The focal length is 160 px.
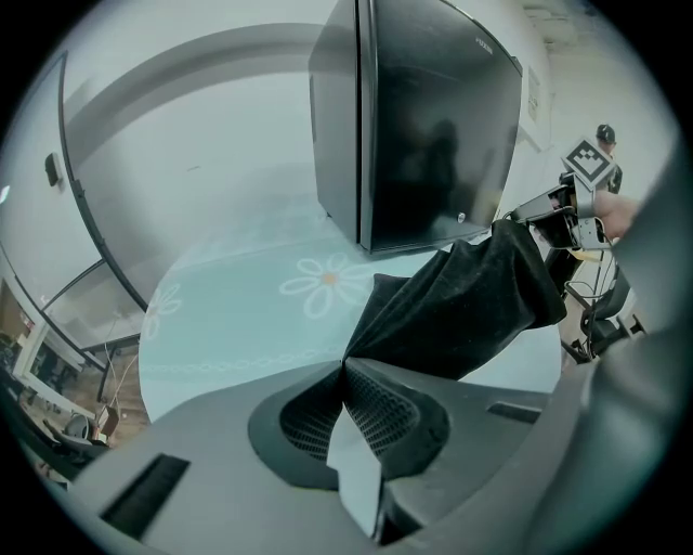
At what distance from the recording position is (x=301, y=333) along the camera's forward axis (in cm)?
19.7

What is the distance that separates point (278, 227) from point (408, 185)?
1.168 feet

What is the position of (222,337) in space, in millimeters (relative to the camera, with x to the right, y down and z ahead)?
(-170, 83, 186)

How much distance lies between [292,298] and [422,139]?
0.971 feet

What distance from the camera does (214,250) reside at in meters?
0.352

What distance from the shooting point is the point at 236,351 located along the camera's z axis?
0.174 meters

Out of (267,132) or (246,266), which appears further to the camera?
(267,132)

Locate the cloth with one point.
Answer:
[465,304]

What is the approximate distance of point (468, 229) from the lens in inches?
12.50

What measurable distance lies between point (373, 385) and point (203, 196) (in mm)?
895

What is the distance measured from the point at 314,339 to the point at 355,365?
0.107m

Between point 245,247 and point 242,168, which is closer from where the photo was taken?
point 245,247

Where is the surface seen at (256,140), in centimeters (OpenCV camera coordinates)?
(-36.6, -56.0, 50.0)

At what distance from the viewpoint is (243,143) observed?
19.22 inches

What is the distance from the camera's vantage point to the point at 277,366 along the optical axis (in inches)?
6.50

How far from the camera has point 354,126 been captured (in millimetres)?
176

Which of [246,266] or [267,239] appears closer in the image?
[246,266]

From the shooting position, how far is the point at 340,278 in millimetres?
271
